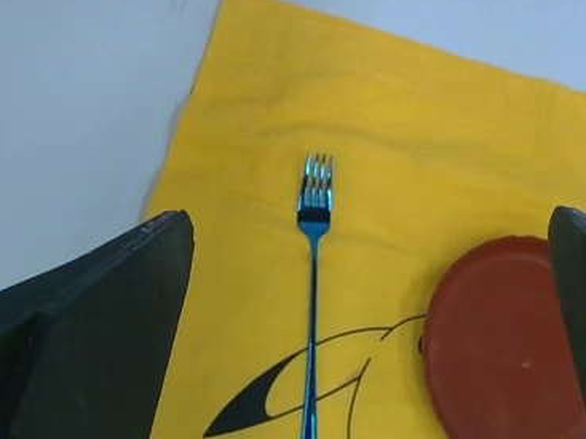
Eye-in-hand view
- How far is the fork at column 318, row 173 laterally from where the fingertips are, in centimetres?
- Left by 3.6 centimetres.
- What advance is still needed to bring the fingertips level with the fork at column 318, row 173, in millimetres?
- About 196 millimetres.
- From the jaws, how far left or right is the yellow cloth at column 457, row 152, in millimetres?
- Right by 70 millimetres.
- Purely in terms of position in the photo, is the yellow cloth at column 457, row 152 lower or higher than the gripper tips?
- Higher.
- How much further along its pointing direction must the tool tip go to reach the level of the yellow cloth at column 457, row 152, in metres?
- About 0.234 metres.
